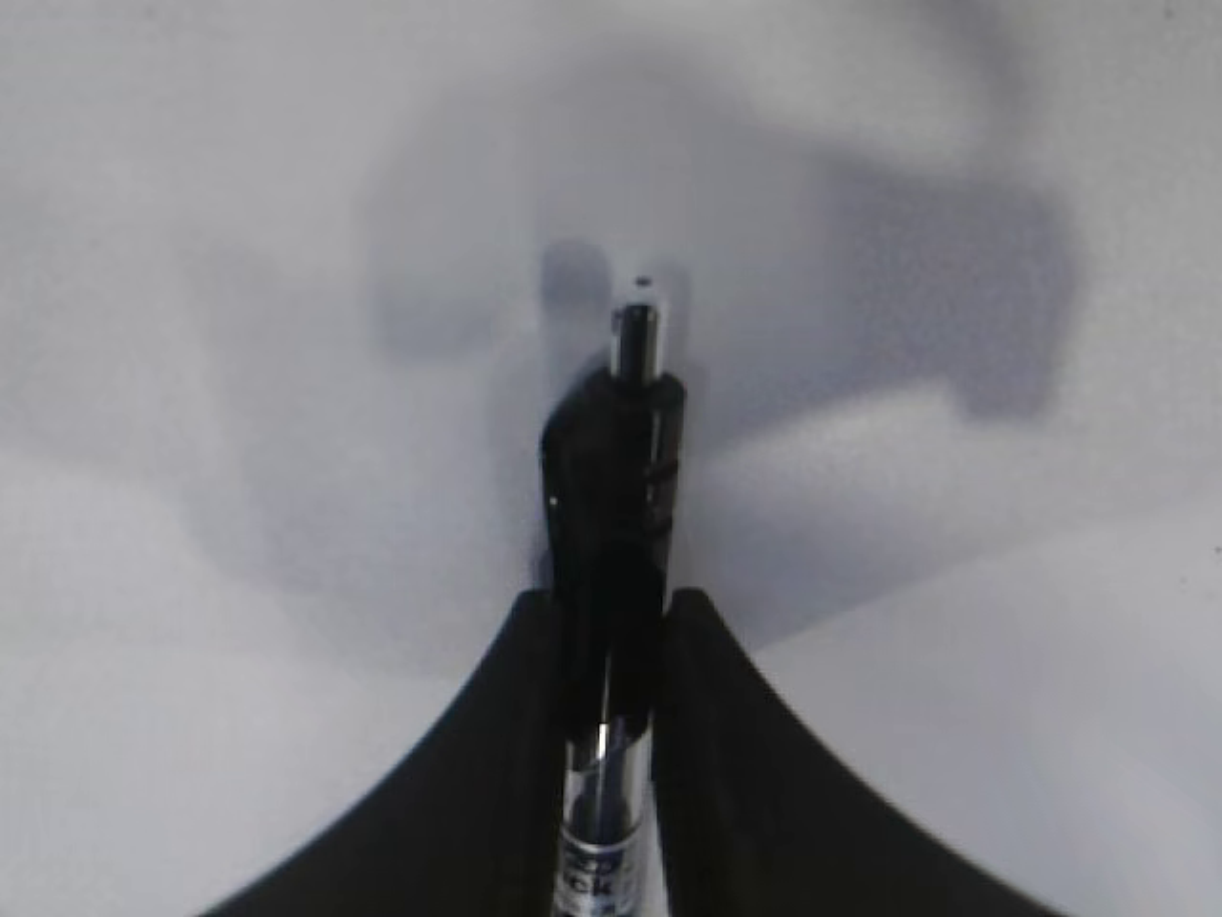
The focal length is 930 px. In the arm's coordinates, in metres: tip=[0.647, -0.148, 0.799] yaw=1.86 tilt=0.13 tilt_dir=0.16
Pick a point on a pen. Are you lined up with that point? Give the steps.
Pen: pixel (617, 574)
Going straight down, the gripper lands at: (605, 619)
Error right in the image ≈ 0.001 m
Error up in the image ≈ 0.013 m
Image right, in the arm's axes = (cos(yaw), sin(yaw)) = (cos(1.86), sin(1.86)) = (-0.285, 0.958)
Image up, in the arm's axes = (-sin(yaw), cos(yaw)) = (-0.958, -0.285)
Move = error right × image right + error up × image up = 0.001 × (-0.285, 0.958) + 0.013 × (-0.958, -0.285) = (-0.013, -0.003) m
Target = tip + move = (0.647, -0.148) + (-0.013, -0.003) = (0.634, -0.151) m
Length of the move = √((-0.013)² + (-0.003)²) = 0.013 m
Lined up (within 0.02 m)? 0.013 < 0.02, so yes
